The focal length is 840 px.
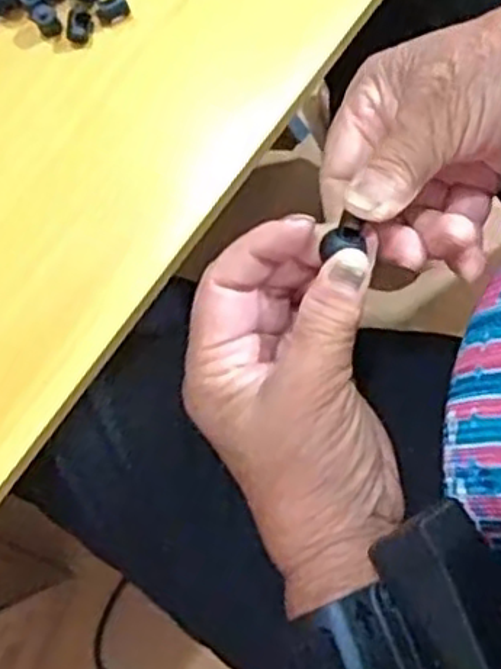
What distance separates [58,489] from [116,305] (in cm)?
8.1

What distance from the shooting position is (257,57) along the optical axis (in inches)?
14.64

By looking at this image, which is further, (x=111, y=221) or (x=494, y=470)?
(x=111, y=221)

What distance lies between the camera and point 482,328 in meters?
0.304

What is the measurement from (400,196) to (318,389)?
3.10 inches

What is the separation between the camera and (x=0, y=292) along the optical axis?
36.3 centimetres

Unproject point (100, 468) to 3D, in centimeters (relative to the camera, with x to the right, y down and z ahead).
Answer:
(-6.2, 5.6, 37.1)

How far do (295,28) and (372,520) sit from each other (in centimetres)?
21.7

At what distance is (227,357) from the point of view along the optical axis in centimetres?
32.5

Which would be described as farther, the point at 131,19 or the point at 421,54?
the point at 131,19

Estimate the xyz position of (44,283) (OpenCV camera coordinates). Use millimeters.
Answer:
(-86, -22, 364)

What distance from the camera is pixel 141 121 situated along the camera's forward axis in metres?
0.371

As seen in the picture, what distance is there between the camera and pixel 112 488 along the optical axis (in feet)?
1.222

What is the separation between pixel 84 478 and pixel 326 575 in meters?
0.125

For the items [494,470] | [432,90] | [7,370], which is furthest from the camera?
[7,370]

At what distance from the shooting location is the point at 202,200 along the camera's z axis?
37.3 centimetres

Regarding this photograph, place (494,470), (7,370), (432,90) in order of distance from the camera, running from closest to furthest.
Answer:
(494,470) → (432,90) → (7,370)

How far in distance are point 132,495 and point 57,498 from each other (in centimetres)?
3.1

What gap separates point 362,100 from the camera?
32.4 cm

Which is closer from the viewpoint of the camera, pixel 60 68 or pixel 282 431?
pixel 282 431

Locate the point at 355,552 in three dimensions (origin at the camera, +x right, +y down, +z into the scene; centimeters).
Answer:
(3.7, 7.5, 29.6)

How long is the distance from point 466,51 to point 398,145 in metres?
0.043

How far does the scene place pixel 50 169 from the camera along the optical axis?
14.52 inches
